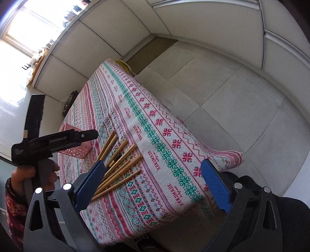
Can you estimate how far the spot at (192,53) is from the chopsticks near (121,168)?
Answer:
80.8 centimeters
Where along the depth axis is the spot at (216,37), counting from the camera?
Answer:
40.5 centimeters
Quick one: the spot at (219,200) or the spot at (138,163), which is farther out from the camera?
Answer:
the spot at (138,163)
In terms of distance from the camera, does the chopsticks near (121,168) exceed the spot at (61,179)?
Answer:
nope
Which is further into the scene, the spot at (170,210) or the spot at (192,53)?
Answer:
the spot at (192,53)
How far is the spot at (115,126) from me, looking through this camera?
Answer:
29.7 centimeters
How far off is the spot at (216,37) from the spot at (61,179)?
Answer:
105.7 centimeters
